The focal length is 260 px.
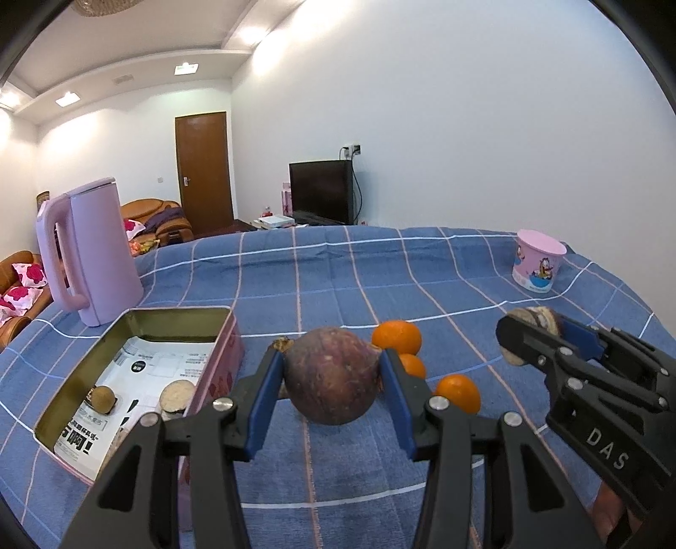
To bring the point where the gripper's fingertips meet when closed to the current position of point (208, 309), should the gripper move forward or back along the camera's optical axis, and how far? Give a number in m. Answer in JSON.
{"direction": "forward", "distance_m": 0.107}

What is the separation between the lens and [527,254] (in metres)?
0.34

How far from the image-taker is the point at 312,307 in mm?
326

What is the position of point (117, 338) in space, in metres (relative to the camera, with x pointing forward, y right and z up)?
(0.212, -0.239, -0.056)

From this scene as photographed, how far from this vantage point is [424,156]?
3.900ft

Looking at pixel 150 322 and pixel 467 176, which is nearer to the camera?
pixel 150 322

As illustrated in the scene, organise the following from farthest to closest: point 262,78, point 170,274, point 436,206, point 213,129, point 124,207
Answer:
point 213,129, point 124,207, point 262,78, point 436,206, point 170,274

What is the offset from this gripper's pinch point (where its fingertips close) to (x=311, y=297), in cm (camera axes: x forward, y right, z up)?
(21.8, -2.6, 2.3)

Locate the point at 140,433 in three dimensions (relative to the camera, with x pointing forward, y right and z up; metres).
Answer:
(0.053, -0.058, -0.044)

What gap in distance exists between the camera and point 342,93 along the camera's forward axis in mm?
1475

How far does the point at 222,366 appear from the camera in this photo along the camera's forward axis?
7.45 inches

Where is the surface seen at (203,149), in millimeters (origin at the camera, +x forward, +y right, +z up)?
(3380, -2068, 2262)

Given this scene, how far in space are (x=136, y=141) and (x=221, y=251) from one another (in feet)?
13.72

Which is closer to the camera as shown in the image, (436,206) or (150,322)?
(150,322)

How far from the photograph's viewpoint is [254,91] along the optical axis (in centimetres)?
251.7

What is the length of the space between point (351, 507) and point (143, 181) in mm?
4420

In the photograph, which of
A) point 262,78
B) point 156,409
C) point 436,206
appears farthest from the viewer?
point 262,78

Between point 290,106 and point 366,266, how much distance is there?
2.40 m

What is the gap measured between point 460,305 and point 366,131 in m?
1.54

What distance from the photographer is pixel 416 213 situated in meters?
1.37

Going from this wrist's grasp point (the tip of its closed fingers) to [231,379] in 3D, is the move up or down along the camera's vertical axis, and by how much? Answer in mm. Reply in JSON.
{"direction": "down", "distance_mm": 44}

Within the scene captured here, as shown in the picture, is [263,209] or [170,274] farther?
[263,209]

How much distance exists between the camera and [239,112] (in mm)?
3069

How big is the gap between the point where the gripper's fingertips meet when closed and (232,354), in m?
0.13

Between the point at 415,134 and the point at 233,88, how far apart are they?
12.222 ft

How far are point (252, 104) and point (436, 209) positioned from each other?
2.92 metres

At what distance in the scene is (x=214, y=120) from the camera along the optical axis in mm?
3285
